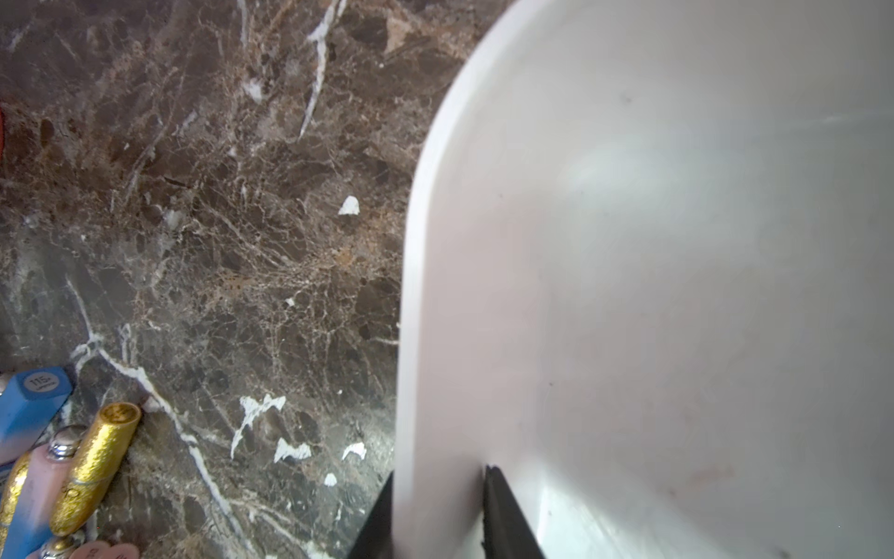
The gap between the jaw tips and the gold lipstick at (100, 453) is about 196 millimetres.
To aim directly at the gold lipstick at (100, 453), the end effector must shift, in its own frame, down.
